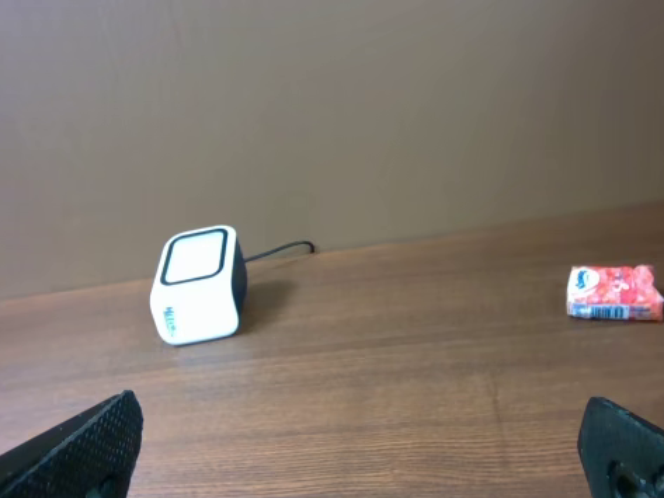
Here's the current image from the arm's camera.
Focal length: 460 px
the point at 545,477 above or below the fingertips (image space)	Below.
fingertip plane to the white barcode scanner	33.5 centimeters.
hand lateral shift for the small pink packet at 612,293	Right by 21.5 centimeters.
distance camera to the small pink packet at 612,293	39.0 centimeters.
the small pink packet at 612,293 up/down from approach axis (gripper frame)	Down by 12.5 centimeters.
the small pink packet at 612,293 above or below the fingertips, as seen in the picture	Above.
